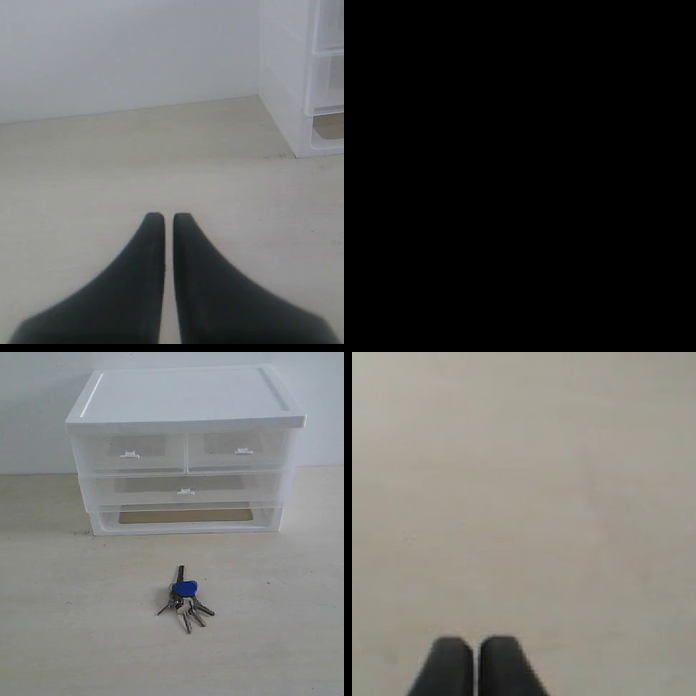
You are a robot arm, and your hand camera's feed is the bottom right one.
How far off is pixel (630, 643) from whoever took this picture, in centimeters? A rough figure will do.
About 32 cm

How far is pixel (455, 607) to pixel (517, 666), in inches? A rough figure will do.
About 9 in

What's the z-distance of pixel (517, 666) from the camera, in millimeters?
About 109 mm

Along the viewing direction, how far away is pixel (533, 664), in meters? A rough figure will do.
About 0.30 m

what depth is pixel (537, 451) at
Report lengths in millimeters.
About 451 mm

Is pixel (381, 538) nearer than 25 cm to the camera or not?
Nope

